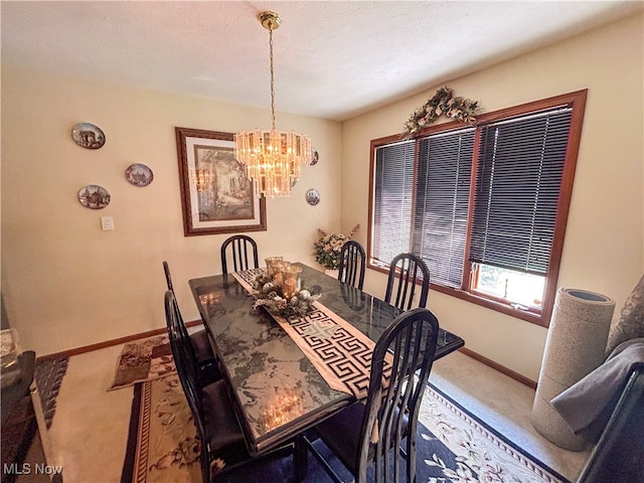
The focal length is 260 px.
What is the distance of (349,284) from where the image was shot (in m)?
2.34

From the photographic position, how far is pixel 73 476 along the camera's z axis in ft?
4.56

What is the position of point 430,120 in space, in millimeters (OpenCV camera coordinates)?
(1026, -1150, 2508)

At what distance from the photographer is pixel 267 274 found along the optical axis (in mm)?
1926

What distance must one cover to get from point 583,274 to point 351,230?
2.38 meters

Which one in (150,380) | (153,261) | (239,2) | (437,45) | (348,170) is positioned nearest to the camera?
(239,2)

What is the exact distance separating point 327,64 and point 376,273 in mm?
2353

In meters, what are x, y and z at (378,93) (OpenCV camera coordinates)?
(0.57, -1.49, 2.66)

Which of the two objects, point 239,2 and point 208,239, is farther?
point 208,239

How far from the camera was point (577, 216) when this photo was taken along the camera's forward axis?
5.72ft

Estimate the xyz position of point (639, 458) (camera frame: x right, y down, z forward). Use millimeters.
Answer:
(1104, 754, 920)

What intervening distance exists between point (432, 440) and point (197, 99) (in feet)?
11.5

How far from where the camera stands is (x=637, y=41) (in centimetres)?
147

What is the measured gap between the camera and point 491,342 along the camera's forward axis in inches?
88.6

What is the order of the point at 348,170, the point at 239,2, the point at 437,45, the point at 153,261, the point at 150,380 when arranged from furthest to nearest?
the point at 348,170 → the point at 153,261 → the point at 150,380 → the point at 437,45 → the point at 239,2

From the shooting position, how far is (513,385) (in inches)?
80.4

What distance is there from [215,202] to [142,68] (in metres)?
1.29

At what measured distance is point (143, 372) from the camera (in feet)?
7.27

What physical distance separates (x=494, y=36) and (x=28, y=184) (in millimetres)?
3639

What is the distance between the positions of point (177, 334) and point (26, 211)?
218 centimetres

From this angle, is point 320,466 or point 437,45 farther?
point 437,45

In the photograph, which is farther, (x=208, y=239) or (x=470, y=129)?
(x=208, y=239)

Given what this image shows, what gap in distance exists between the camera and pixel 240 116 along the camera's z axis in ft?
9.77
